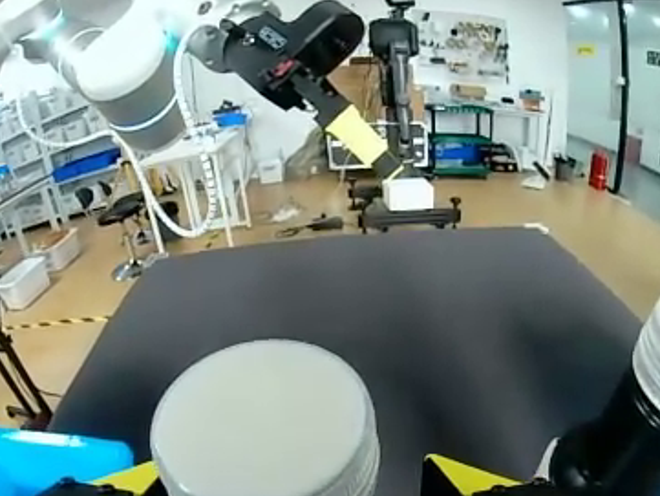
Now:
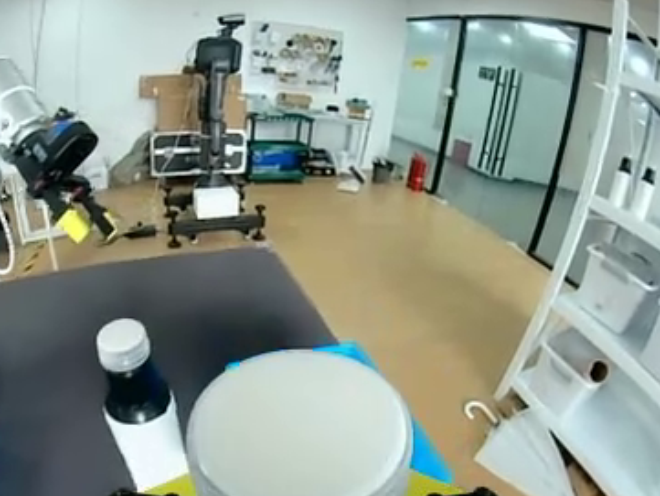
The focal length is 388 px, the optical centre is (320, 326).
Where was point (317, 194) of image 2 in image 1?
[502, 191]
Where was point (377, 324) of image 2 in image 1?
hidden
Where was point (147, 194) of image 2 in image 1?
[328, 187]
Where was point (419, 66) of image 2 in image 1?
[585, 53]
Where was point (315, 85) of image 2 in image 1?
[486, 75]
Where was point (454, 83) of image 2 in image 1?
[624, 70]
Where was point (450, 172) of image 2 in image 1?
[628, 170]
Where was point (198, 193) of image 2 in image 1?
[389, 183]
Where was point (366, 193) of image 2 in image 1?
[551, 190]
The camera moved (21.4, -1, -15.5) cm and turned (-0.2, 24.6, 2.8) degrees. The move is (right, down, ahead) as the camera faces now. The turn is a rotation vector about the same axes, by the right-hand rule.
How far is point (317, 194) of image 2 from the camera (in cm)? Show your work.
Same point in image 1: (502, 191)
Lens distortion: too large to triangulate
Depth by eye ≈ 365.3 cm
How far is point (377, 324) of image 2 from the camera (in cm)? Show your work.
Same point in image 1: hidden, so can't triangulate
Depth by eye ≈ 204.2 cm
